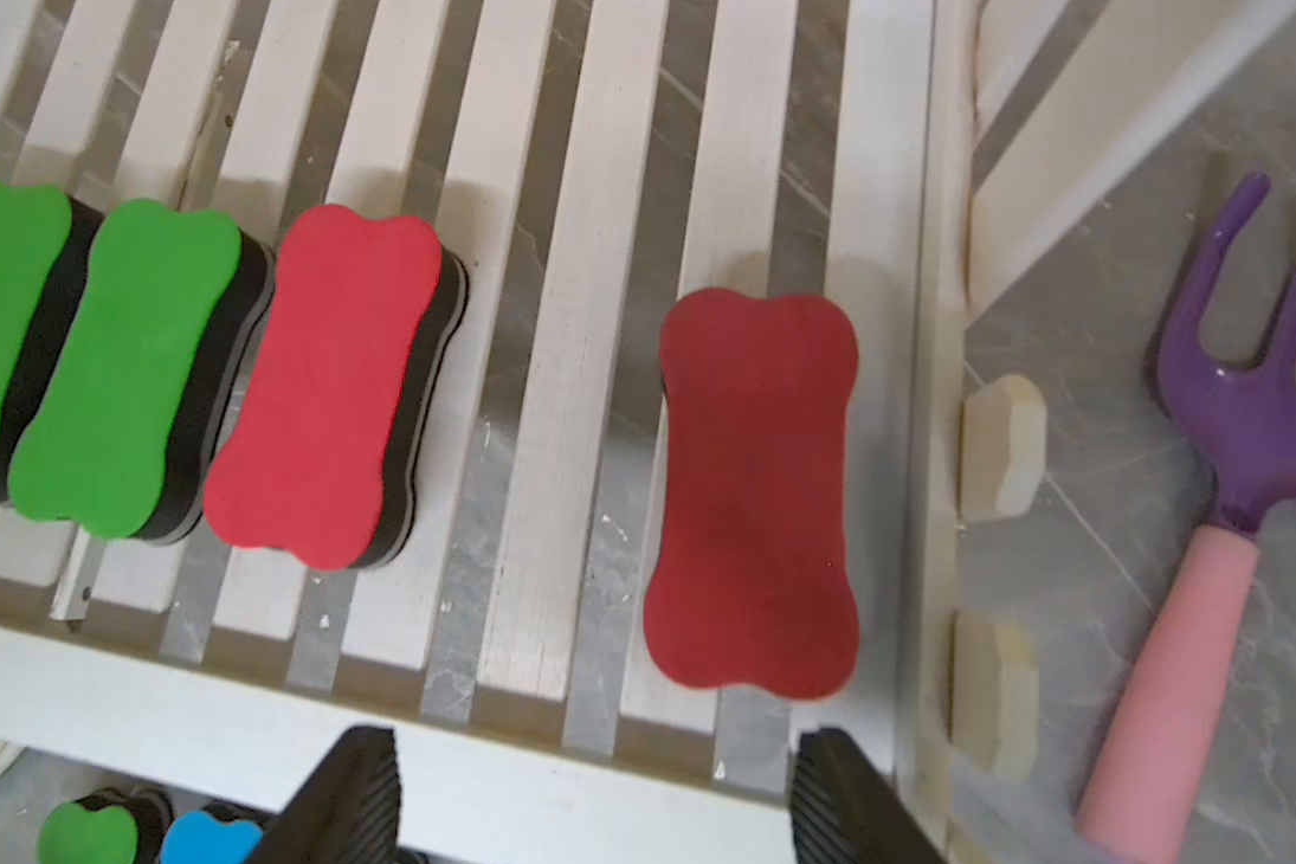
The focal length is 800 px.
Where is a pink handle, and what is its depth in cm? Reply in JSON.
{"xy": [1136, 806], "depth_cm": 23.7}
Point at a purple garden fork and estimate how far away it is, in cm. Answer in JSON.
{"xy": [1278, 446], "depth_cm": 26.7}
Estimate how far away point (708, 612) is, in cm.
14.7
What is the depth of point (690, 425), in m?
0.156
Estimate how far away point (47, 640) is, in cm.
17.3
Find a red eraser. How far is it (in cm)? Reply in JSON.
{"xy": [749, 604], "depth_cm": 14.6}
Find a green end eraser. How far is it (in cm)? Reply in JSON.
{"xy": [110, 466], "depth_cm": 17.2}
